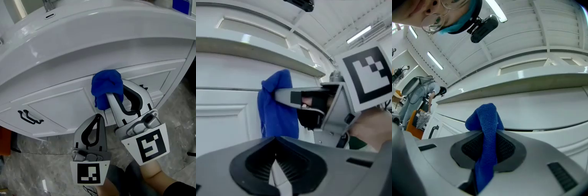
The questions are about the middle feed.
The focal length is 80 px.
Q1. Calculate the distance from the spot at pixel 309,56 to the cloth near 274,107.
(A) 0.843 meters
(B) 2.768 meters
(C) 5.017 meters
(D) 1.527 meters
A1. B

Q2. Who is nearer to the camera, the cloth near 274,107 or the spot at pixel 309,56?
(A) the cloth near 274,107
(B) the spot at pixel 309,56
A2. A

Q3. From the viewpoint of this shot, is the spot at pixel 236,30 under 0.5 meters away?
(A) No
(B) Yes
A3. A

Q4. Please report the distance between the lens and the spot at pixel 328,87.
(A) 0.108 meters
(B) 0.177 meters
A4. A

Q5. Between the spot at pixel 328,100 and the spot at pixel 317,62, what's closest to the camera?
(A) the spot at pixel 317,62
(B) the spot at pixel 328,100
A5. B

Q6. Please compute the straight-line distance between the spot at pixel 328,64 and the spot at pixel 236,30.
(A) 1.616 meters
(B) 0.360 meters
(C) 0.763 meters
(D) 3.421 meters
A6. D

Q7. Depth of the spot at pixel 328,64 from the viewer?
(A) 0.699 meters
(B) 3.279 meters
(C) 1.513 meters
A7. B

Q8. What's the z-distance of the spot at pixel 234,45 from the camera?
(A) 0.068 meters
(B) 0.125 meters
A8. B

